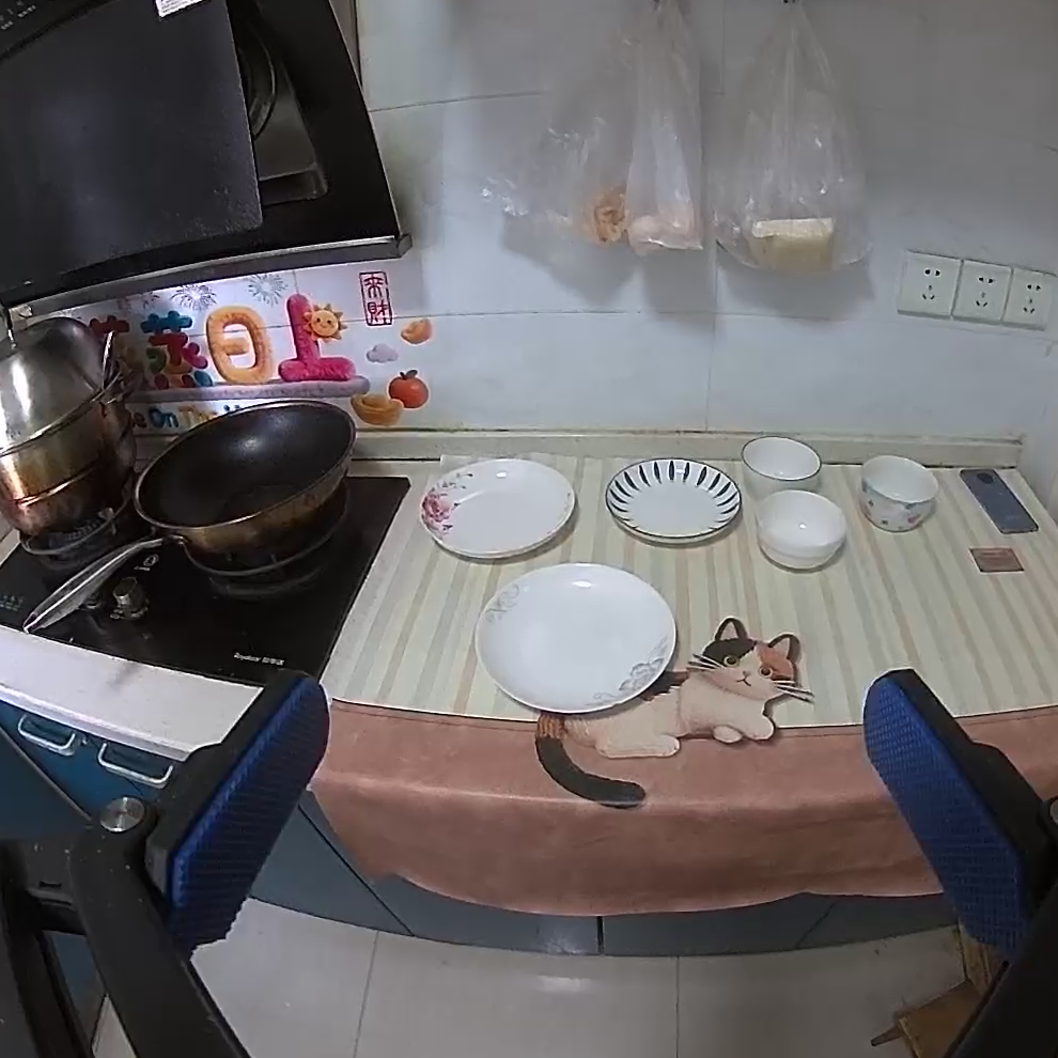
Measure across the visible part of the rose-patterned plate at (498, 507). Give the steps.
Real size ≈ 21.1 cm
Edge pixels: (420, 516), (576, 504)
Apparent size = √((576 − 420)² + (516 − 504)²) = 156 px
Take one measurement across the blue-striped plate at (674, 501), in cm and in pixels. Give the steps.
Real size ≈ 18.9 cm
Edge pixels: (605, 501), (742, 501)
Apparent size = 742 − 605 = 137 px
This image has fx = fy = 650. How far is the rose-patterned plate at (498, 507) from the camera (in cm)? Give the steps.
Depth = focal length × real size ÷ apparent size = 650 × 21.1 ÷ 156 = 87.9 cm
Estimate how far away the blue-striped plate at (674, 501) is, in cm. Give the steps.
Depth = focal length × real size ÷ apparent size = 650 × 18.9 ÷ 137 = 89.7 cm
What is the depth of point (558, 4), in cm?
62.6
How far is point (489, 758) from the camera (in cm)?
56.6
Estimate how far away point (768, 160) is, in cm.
66.6
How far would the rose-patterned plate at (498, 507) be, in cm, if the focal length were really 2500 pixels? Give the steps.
Depth = focal length × real size ÷ apparent size = 2500 × 21.1 ÷ 156 = 338.1 cm
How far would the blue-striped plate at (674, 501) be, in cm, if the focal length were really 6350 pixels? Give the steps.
Depth = focal length × real size ÷ apparent size = 6350 × 18.9 ÷ 137 = 876.0 cm
